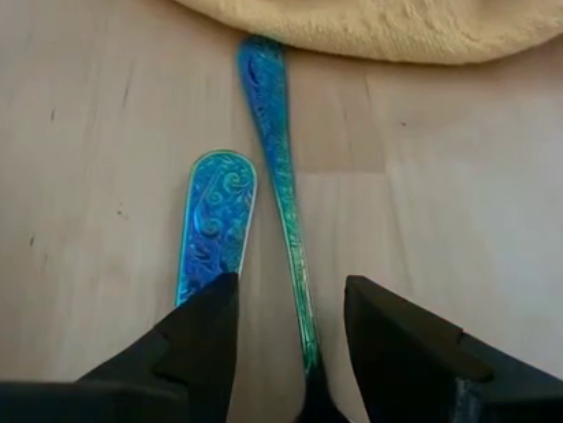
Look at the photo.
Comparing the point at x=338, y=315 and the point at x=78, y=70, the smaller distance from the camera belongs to the point at x=338, y=315.
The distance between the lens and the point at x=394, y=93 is 147 mm.
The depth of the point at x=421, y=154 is 137 mm.
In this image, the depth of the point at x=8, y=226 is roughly 114 mm.
